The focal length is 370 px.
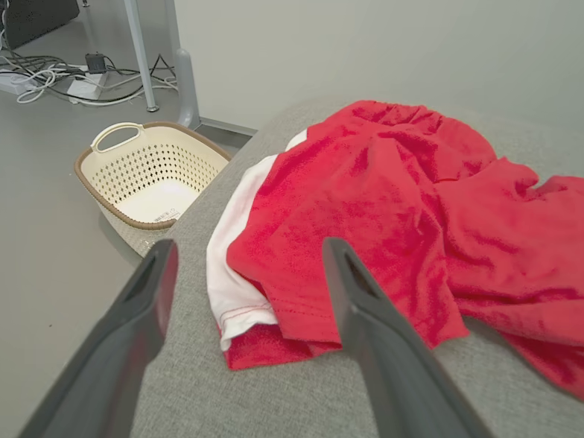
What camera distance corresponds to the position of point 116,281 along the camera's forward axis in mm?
649

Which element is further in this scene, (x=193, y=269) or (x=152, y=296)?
(x=193, y=269)

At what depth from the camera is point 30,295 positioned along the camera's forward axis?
0.621 meters

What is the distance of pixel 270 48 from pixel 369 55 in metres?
0.201

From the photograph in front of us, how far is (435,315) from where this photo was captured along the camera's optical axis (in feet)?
0.589

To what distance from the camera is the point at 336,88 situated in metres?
0.751

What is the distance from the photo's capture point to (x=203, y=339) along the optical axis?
191 mm

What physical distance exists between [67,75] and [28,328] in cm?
103.8

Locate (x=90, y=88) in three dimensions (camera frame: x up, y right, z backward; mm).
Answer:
(452, -691, -1202)

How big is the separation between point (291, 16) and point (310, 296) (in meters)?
0.654

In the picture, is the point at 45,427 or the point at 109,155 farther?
the point at 109,155

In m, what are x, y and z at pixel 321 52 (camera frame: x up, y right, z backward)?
(0.320, 0.057, -0.712)

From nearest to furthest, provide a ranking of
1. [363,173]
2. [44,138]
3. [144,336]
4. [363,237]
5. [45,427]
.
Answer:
1. [45,427]
2. [144,336]
3. [363,237]
4. [363,173]
5. [44,138]

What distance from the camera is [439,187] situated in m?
0.223

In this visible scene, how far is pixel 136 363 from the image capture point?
0.232ft

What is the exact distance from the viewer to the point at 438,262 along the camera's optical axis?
0.194m

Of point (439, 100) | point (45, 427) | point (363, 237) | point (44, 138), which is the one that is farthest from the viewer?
point (44, 138)

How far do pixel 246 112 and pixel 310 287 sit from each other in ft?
2.483

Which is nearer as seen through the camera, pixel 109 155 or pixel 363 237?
pixel 363 237

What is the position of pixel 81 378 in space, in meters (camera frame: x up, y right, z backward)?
(-0.028, -0.036, -0.059)

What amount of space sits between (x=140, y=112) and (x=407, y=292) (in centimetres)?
112.3

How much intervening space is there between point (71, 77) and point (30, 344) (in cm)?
106.9

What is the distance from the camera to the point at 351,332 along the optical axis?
0.082m
